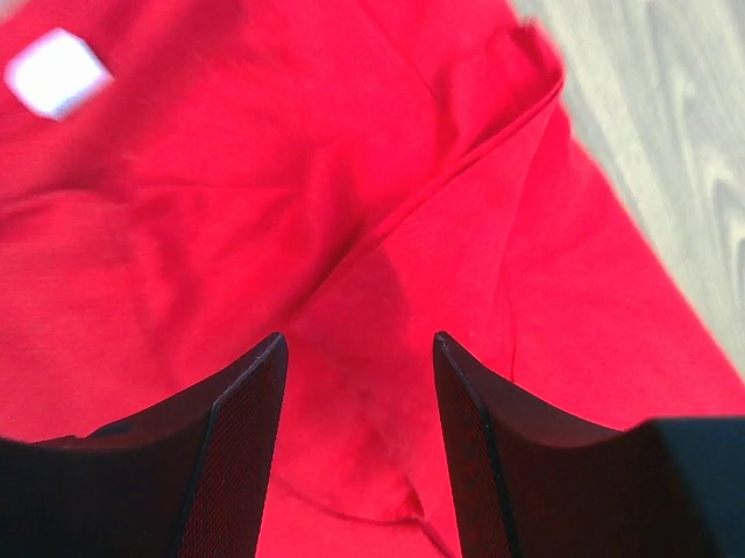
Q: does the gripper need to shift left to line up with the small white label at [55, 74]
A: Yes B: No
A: A: Yes
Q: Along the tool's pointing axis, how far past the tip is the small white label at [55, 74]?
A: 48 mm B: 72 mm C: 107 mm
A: B: 72 mm
